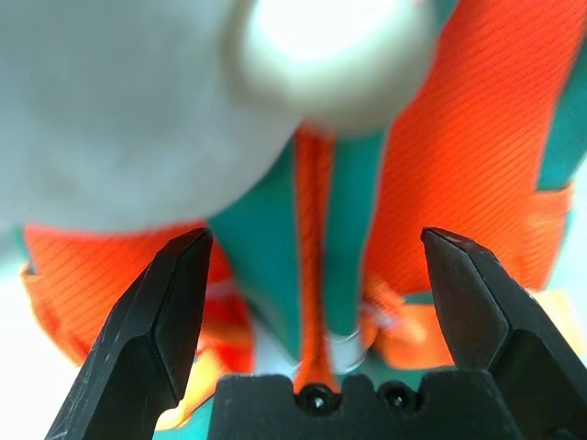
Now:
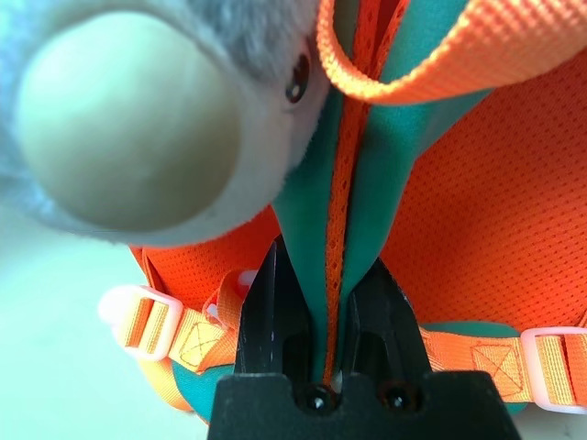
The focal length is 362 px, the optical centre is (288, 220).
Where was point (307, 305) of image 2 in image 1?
moved
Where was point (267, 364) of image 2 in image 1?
moved
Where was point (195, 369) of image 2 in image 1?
out of view
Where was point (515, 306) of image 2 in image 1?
out of view
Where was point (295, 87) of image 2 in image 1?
moved
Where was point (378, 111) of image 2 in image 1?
moved
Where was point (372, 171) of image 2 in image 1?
moved
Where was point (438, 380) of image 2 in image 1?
on the gripper
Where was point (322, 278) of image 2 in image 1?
moved
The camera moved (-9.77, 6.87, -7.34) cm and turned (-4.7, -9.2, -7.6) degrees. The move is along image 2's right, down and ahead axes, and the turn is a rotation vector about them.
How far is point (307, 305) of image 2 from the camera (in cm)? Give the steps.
Same point in image 1: it moved, so can't triangulate
Estimated depth ≈ 8.6 cm
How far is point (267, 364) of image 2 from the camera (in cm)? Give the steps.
Same point in image 1: it moved, so can't triangulate
Estimated depth ≈ 7.2 cm
